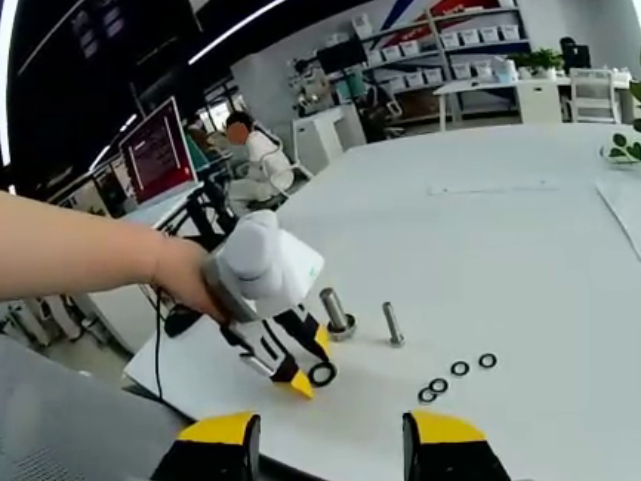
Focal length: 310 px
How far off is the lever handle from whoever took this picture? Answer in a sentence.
This photo doesn't show any lever handle.
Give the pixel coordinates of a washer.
(x=323, y=373)
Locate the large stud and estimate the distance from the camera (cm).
(x=338, y=313), 36.3 cm
